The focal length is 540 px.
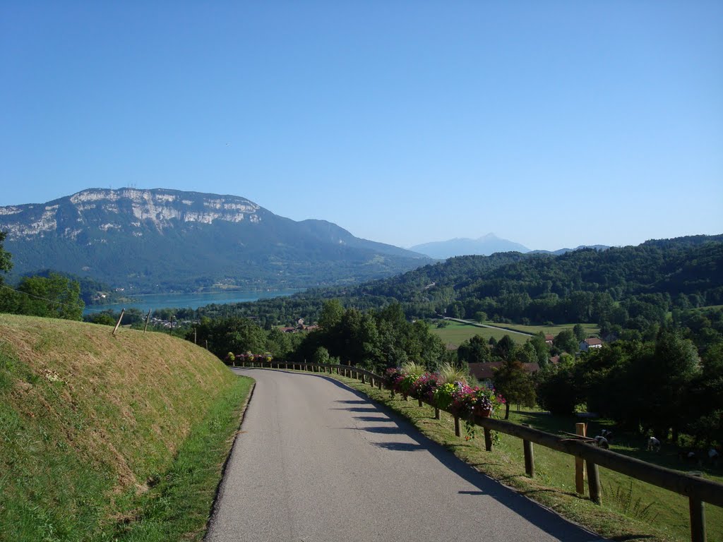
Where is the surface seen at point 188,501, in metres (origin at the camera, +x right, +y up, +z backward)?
(-2.35, -3.12, -7.31)

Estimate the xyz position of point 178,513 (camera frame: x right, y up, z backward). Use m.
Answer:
(-2.31, -3.06, -6.79)

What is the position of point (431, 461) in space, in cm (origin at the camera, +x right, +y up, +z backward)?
(120, -328, -929)

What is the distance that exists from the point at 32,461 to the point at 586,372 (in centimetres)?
5634

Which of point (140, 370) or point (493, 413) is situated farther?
point (140, 370)

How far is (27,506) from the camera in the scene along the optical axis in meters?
5.59

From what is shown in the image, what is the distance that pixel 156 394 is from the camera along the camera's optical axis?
41.4 ft

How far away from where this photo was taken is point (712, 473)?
25.8 metres

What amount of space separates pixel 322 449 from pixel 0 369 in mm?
5544

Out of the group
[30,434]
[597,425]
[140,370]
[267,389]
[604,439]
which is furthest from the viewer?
[597,425]

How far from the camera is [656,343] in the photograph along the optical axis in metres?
42.6

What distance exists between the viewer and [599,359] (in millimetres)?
55438

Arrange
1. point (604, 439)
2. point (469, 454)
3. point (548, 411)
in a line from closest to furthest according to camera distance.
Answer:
1. point (469, 454)
2. point (604, 439)
3. point (548, 411)

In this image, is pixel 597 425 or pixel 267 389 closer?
pixel 267 389

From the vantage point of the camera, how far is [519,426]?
9047 millimetres

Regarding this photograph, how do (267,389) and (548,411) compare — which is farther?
(548,411)

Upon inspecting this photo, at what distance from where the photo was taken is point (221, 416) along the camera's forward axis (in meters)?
15.8

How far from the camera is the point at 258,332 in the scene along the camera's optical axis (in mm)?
69875

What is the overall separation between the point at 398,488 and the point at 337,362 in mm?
54422

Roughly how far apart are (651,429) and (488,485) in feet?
134

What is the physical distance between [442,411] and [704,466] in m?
19.5

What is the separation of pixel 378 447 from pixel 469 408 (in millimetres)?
2038

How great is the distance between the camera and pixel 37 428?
721 centimetres
